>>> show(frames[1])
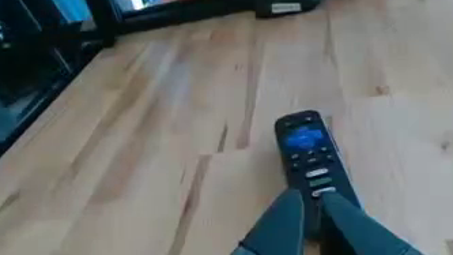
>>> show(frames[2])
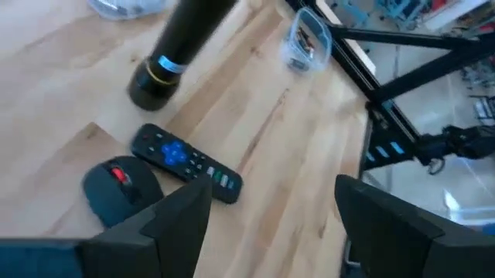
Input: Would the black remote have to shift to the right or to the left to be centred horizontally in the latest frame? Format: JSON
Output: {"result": "right"}
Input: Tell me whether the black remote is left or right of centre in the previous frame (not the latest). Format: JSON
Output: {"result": "right"}
